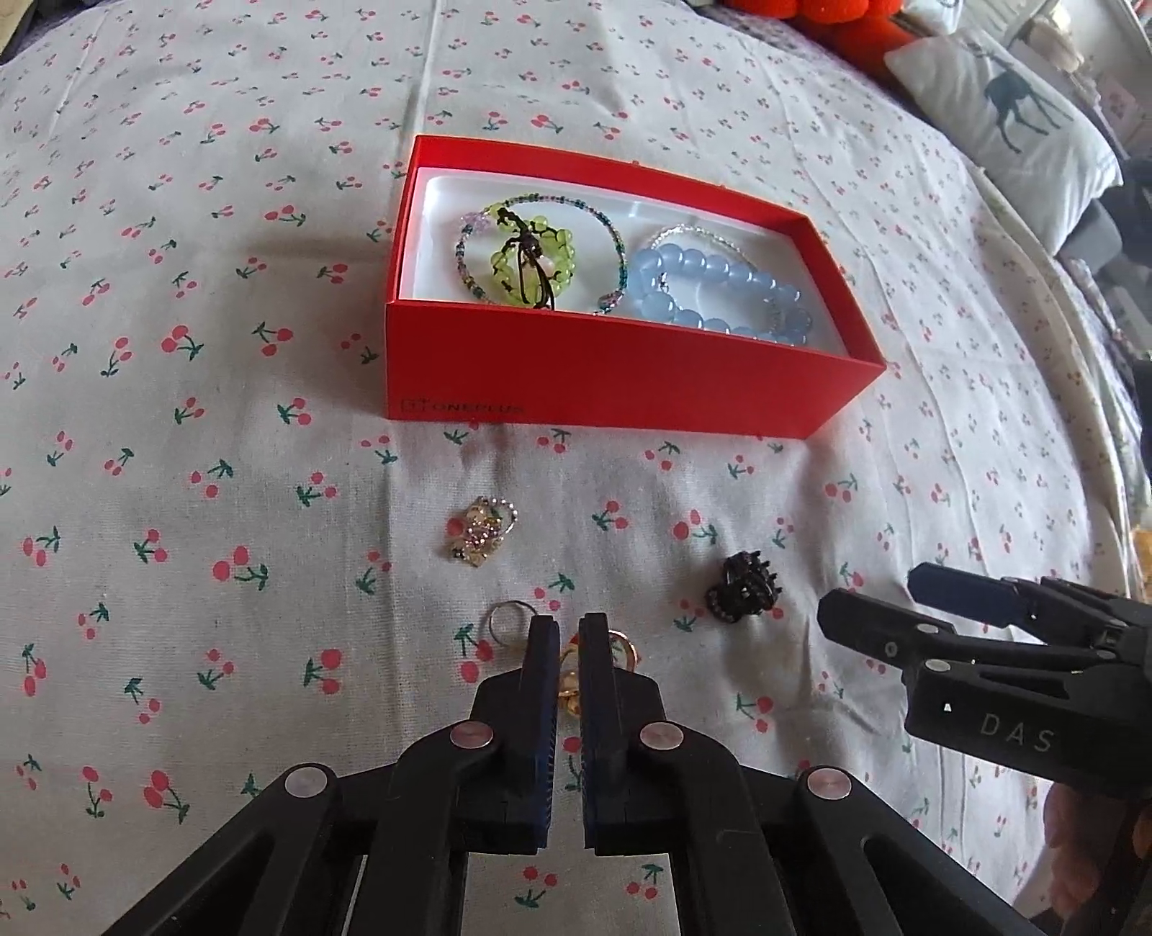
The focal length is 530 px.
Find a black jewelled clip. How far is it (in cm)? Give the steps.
Pixel: (741, 587)
Opposite edges: (705, 605), (772, 571)
Size in the image = √((772 - 705)² + (605 - 571)²) = 75 px
True size ≈ 2.6 cm
Depth = focal length · true size / size in the image = 530 · 2.6 / 75 = 18.4 cm
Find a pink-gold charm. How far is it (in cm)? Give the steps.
Pixel: (480, 531)
Opposite edges: (463, 511), (497, 548)
Size in the image = √((497 - 463)² + (548 - 511)²) = 50 px
True size ≈ 1.6 cm
Depth = focal length · true size / size in the image = 530 · 1.6 / 50 = 17.0 cm
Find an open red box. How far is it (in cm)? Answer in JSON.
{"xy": [618, 375], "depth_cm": 16.4}
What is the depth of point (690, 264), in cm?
18.8
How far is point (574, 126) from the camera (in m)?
0.250
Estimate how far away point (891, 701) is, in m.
0.170
